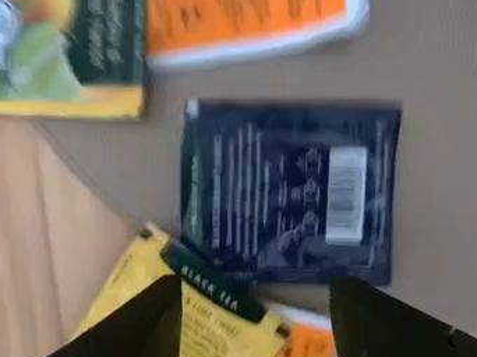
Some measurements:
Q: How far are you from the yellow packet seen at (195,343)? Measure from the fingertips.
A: 0.06 metres
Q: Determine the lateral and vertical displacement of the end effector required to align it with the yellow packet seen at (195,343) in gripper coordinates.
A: left 0.02 metres, then down 0.04 metres
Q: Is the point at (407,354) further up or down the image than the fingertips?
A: down
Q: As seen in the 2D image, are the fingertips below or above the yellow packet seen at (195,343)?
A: above
